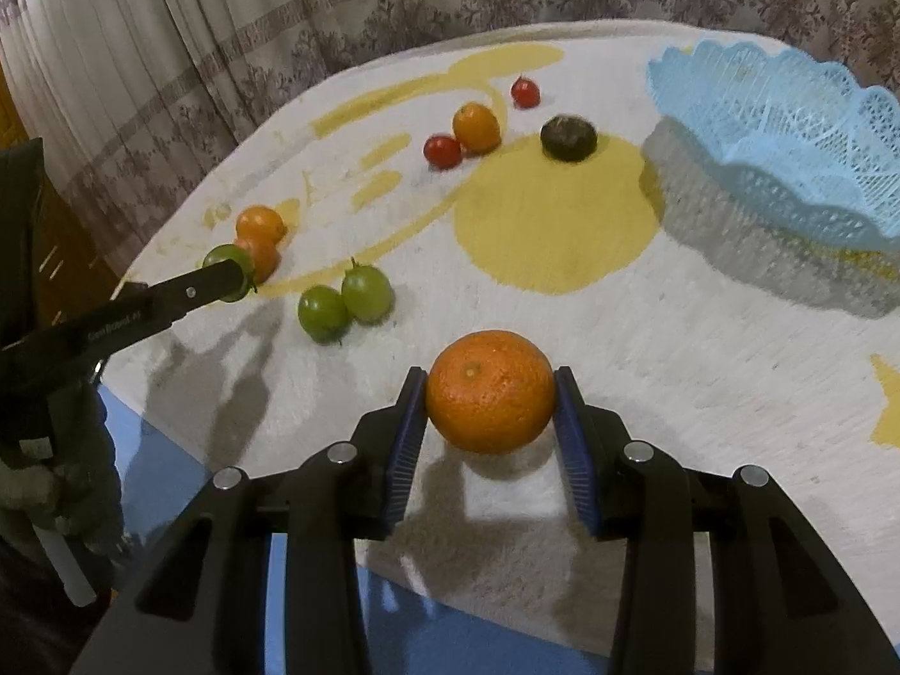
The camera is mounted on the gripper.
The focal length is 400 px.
Up or down in the image: which way must the green fruit at (325, 318) move to reach the light blue lattice basket at (777, 116)? Return JSON. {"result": "up"}
Which way, left or right, should the green fruit at (325, 318) be dragged across the image to reach the orange at (492, 382)? Return JSON. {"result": "right"}
On screen, must the light blue lattice basket at (777, 116) move down or up to reach the orange at (492, 382)? Return JSON. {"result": "down"}
i need to know: does the light blue lattice basket at (777, 116) go farther from the camera or closer to the camera when it's moved to the orange at (492, 382)? Return JSON. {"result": "closer"}
Going by the image alone, is the orange at (492, 382) on the right or the left of the light blue lattice basket at (777, 116)? Return JSON. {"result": "left"}
Fingers open to 0.048 meters. Is the orange at (492, 382) too wide for them? Return JSON. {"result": false}
Thinking about the green fruit at (325, 318), would the orange at (492, 382) need to go farther away from the camera or closer to the camera to end up in the same spot? Return JSON. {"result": "farther"}
